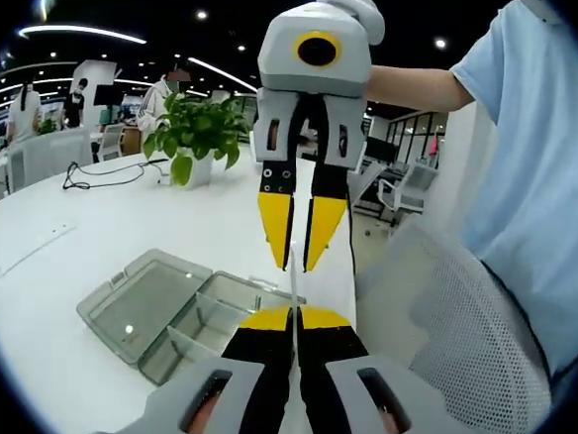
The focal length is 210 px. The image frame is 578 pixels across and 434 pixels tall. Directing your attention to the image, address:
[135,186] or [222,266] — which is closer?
[222,266]

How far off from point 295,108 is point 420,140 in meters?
5.345

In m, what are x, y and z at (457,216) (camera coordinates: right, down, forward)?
(1.597, 0.002, 1.507)

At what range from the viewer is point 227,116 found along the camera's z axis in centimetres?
57.0

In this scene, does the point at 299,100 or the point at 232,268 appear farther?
the point at 232,268

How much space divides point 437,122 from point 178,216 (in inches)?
196.37

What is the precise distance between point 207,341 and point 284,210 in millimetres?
177

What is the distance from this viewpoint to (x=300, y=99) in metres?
0.139

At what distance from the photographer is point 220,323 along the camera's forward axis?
21.6 centimetres

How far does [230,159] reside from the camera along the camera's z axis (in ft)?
2.079

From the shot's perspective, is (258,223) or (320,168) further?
(258,223)

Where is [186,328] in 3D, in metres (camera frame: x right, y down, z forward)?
(-0.108, 0.117, 0.178)

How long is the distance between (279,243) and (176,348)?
16.1cm

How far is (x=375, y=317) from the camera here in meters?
0.271

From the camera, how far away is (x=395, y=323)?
0.780ft

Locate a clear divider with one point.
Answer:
[292, 279]

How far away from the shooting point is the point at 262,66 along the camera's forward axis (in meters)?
0.111

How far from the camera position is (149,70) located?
3.337 m
